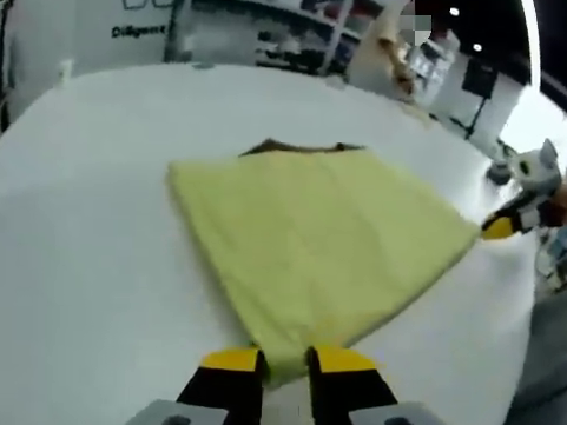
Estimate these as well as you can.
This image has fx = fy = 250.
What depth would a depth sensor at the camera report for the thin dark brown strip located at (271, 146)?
Roughly 29.5 centimeters.
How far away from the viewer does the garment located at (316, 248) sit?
Roughly 18.8 centimeters.
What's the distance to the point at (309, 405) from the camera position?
Roughly 10.2 centimeters.
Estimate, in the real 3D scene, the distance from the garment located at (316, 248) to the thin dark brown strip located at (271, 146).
Roughly 15.6 centimeters.
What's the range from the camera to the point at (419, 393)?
Roughly 11.4 centimeters.
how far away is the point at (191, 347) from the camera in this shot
Roughly 11.3 centimeters.
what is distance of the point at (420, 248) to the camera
Roughly 22.2 centimeters.
